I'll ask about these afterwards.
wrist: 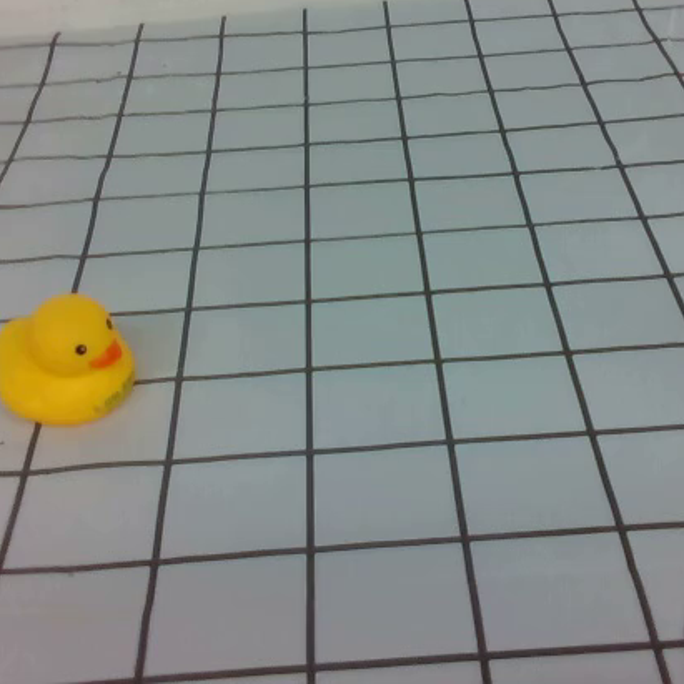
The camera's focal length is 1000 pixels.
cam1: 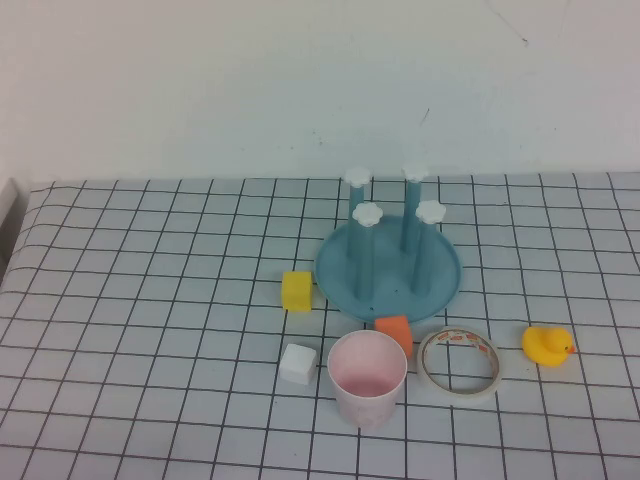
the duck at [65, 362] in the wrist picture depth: 31.8cm
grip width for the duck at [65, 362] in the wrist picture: 4.2cm
